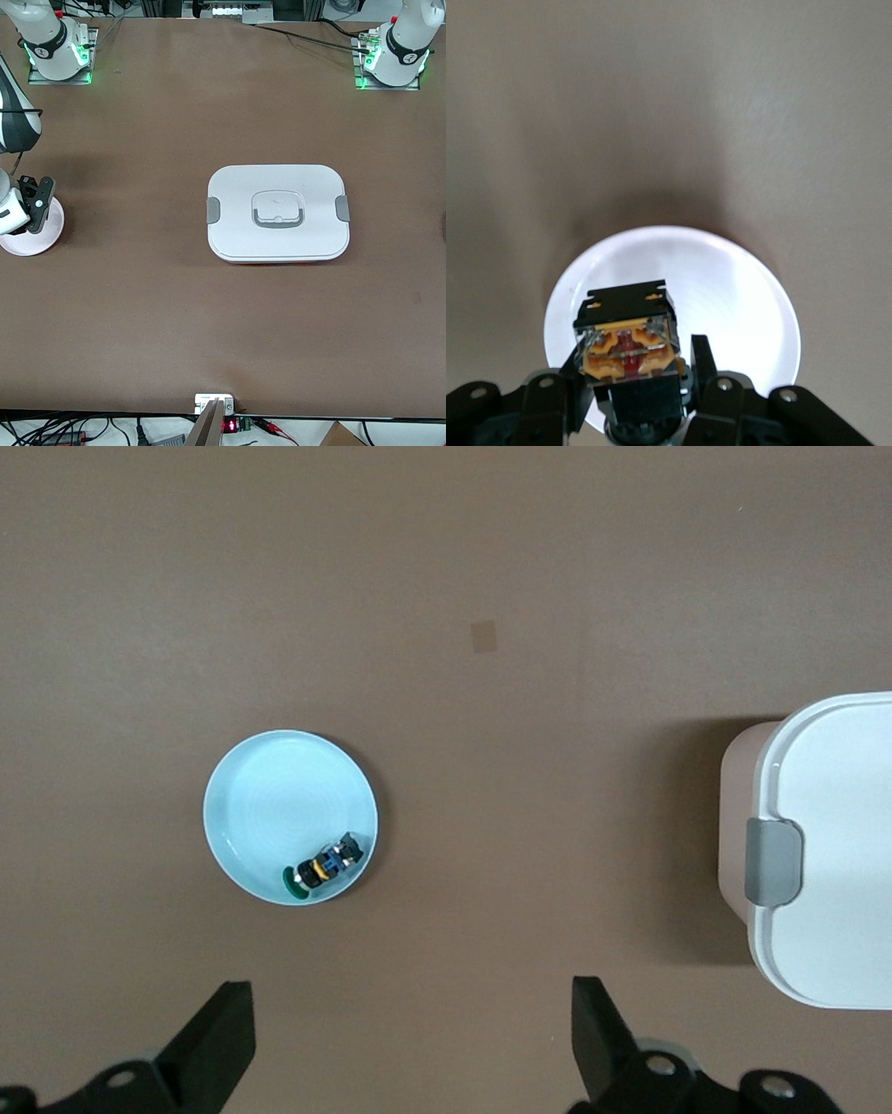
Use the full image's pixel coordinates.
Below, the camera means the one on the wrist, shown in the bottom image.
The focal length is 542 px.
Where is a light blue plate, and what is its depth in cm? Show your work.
Pixel: (264, 807)
Endpoints: (202, 818), (378, 818)
Apparent span = 378 - 202 = 176 px
Physical span ~ 18.6 cm
Distance from the camera = focal length * physical span / apparent span = 542 * 18.6 / 176 = 57.3 cm
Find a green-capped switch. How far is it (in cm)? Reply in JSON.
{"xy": [324, 864], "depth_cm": 53.9}
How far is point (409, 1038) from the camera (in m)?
0.596
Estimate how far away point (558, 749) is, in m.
0.541
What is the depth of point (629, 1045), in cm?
11.5
